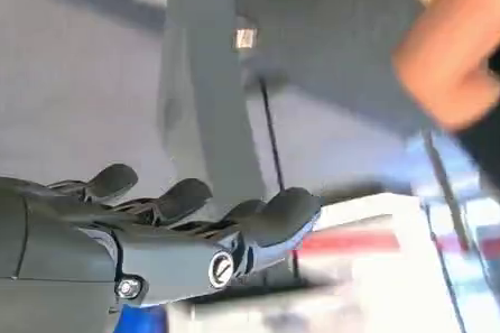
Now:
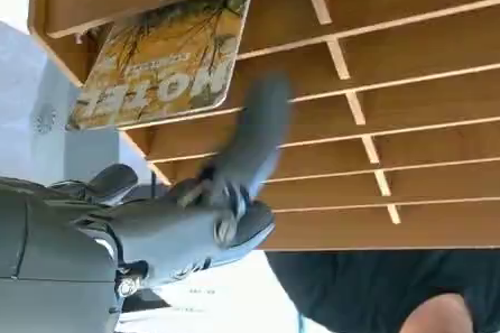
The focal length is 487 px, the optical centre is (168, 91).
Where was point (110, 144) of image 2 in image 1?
[242, 127]
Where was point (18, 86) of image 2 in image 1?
[127, 113]
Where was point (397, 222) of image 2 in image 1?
out of view
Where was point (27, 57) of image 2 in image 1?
[133, 78]
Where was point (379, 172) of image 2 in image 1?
out of view
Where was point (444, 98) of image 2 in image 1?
out of view
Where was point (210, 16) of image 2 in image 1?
out of view
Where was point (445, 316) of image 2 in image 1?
out of view
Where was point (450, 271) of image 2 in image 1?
out of view
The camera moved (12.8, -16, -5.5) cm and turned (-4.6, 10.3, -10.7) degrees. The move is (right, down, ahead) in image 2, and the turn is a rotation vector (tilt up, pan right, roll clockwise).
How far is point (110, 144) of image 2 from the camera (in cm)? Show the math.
Same point in image 1: (242, 127)
Lens distortion: small
Without the rotation = (242, 127) rotated by (4.6, -10.3, 10.7) degrees = (150, 93)
Shift in y = 93 - 144 = -51 px
Pixels from centre = 93 - 91 = 2 px
Depth = (focal length * move down - pixels from centre * move ahead) / shift = (487 * (-16) - 2 * (-5.5)) / (-51) = (-7792 - (-11)) / (-51) = -7781 / (-51) = 152.6 cm
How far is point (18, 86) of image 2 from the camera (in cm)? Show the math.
Same point in image 1: (127, 113)
Lens distortion: small
Without the rotation = (127, 113) rotated by (4.6, -10.3, 10.7) degrees = (37, 57)
Shift in y = 57 - 86 = -29 px
Pixels from centre = 57 - 91 = -34 px
Depth = (focal length * move down - pixels from centre * move ahead) / shift = (487 * (-16) - (-34) * (-5.5)) / (-29) = (-7792 - 187) / (-29) = -7979 / (-29) = 275.1 cm
